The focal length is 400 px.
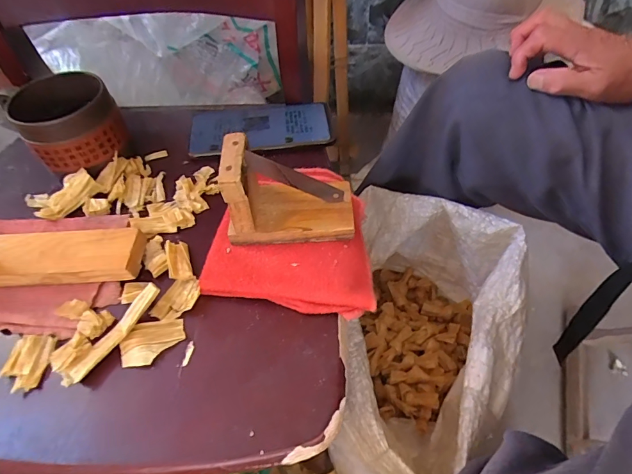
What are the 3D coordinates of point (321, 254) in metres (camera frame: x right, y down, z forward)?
(0.005, 0.016, 0.352)

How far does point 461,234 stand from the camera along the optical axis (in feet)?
1.730

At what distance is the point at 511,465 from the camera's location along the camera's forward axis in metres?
0.275

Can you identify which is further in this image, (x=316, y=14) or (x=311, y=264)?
(x=316, y=14)

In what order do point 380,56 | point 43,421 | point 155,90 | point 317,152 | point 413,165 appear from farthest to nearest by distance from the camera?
1. point 380,56
2. point 155,90
3. point 413,165
4. point 317,152
5. point 43,421

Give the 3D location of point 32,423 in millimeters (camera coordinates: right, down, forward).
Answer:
(-205, 135, 289)

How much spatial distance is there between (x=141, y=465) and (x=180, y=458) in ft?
0.088

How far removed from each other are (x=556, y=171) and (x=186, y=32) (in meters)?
0.491

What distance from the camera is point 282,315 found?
1.061 ft

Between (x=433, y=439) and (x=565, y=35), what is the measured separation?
486mm

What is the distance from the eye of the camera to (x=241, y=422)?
0.893 ft

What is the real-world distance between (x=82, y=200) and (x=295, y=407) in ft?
0.968

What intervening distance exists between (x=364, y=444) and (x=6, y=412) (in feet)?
1.094

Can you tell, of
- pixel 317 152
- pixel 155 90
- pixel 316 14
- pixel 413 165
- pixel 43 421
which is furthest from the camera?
pixel 316 14

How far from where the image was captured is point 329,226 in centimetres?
35.2

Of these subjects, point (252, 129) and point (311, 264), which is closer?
point (311, 264)

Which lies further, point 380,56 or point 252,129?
point 380,56

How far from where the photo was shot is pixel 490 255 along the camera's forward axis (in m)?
0.525

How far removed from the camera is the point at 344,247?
14.17 inches

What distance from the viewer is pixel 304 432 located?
0.888ft

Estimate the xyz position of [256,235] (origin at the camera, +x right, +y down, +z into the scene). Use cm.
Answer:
(-5.2, -0.1, 35.1)

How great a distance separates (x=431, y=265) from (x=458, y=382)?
179mm

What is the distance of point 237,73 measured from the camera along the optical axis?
0.709 metres
